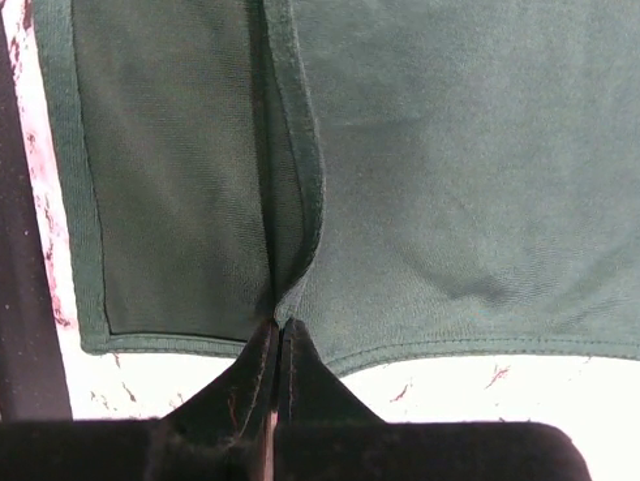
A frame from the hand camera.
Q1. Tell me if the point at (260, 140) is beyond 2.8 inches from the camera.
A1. Yes.

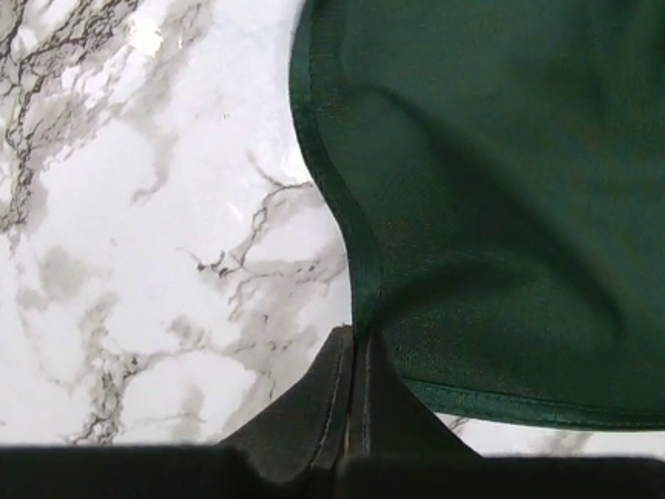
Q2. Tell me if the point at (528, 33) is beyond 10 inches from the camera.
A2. No.

